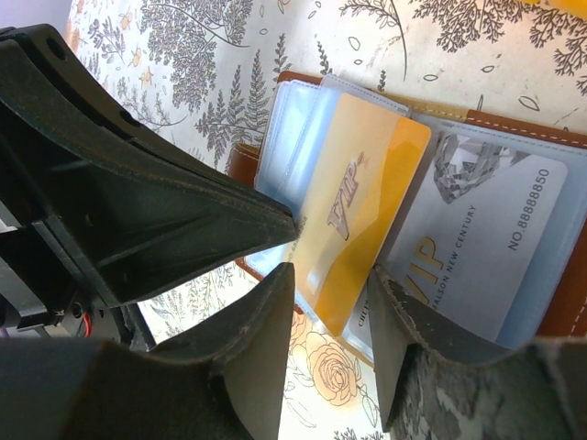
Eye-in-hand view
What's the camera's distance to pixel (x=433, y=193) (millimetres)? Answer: Pixel (x=433, y=193) sits about 131 mm away.
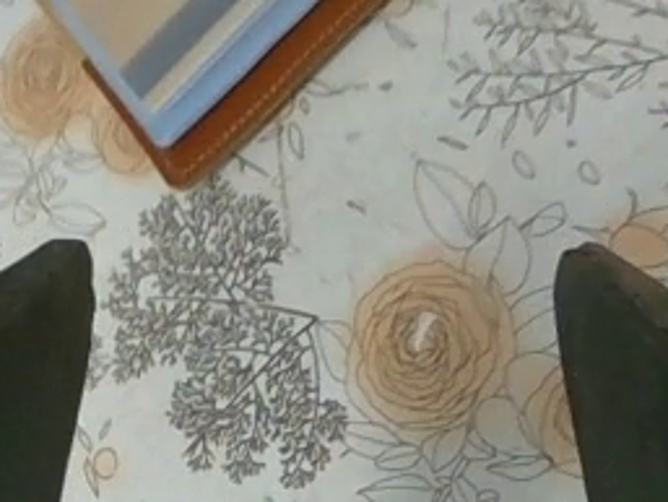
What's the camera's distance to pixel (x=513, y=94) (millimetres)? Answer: Pixel (x=513, y=94) sits about 267 mm away.
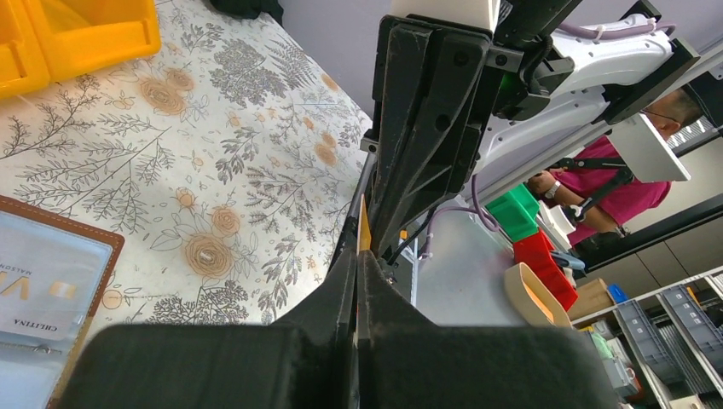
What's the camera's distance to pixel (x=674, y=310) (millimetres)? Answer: Pixel (x=674, y=310) sits about 2593 mm away.
